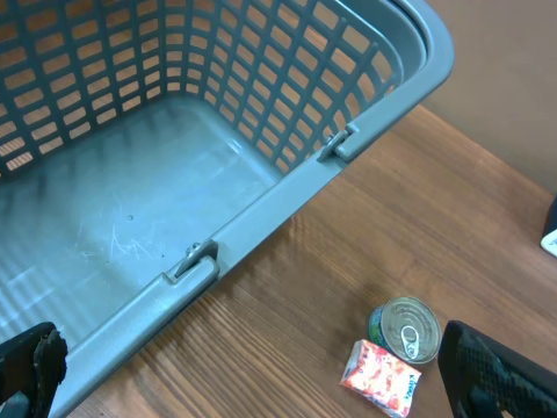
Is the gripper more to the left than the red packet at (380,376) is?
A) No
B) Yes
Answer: B)
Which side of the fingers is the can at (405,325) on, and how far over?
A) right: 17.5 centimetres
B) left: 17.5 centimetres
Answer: A)
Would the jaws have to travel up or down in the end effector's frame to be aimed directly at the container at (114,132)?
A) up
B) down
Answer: B)
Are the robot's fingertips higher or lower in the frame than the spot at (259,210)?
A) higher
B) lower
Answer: B)
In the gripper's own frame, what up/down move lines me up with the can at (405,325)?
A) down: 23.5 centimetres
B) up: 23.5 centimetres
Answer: A)
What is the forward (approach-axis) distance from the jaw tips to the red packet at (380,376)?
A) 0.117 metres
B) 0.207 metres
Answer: B)
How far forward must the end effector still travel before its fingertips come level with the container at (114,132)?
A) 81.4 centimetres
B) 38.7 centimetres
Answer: B)
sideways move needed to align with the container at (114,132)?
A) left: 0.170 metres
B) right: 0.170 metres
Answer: A)
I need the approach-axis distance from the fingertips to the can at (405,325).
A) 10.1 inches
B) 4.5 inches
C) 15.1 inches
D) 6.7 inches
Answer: A)
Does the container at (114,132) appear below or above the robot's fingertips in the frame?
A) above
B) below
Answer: A)
